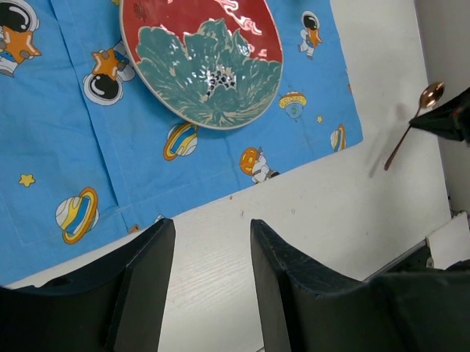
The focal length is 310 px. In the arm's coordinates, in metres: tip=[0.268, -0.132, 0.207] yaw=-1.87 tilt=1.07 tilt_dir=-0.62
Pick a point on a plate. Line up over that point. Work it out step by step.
Plate: pixel (205, 63)
Where the gripper would land: (123, 223)
Error right in the image ≈ 0.090 m
Error up in the image ≈ 0.192 m
Image right, in the arm's axes = (cos(yaw), sin(yaw)) = (cos(-1.87), sin(-1.87)) = (-0.295, -0.956)
Image up, in the arm's axes = (-sin(yaw), cos(yaw)) = (0.956, -0.295)
Move = error right · image right + error up · image up = 0.090 · (-0.295, -0.956) + 0.192 · (0.956, -0.295) = (0.157, -0.143) m
Target = tip + move = (0.268, -0.132) + (0.157, -0.143) = (0.425, -0.275) m
Distance to move = √(0.157² + (-0.143)²) = 0.212 m
Already lined up (within 0.02 m)? 0.212 ≥ 0.02, so no
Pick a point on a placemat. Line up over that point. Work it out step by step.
Placemat: pixel (65, 140)
Where the gripper would land: (123, 223)
Error right in the image ≈ -0.057 m
Error up in the image ≈ 0.081 m
Image right, in the arm's axes = (cos(yaw), sin(yaw)) = (cos(-1.87), sin(-1.87)) = (-0.295, -0.956)
Image up, in the arm's axes = (-sin(yaw), cos(yaw)) = (0.956, -0.295)
Move = error right · image right + error up · image up = -0.057 · (-0.295, -0.956) + 0.081 · (0.956, -0.295) = (0.094, 0.031) m
Target = tip + move = (0.268, -0.132) + (0.094, 0.031) = (0.362, -0.101) m
Distance to move = √(0.094² + 0.031²) = 0.099 m
Already lined up (within 0.02 m)? 0.099 ≥ 0.02, so no
